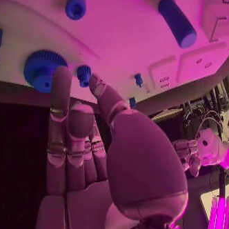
(1) Can you tell me whether the small blue stud @ (83, 74) or pixel (156, 100) is closer to the camera?
Solution: The small blue stud @ (83, 74).
(2) Let me know the depth of pixel (112, 41). (in mm)
Solution: 92 mm.
(3) Now find how far pixel (159, 62) is from the small blue stud @ (83, 74). (in mm)
Solution: 125 mm.
(4) i need the depth for pixel (134, 60)
(in mm)
Solution: 134 mm.
(5) In this picture, how far from the camera is pixel (84, 43) (mm)?
Solution: 82 mm.
(6) the depth at pixel (159, 62) (mm)?
Solution: 145 mm.
(7) Let me know the depth of pixel (163, 87). (in mm)
Solution: 243 mm.
(8) How much distance separates the camera from pixel (65, 48) (mm)?
Solution: 90 mm.
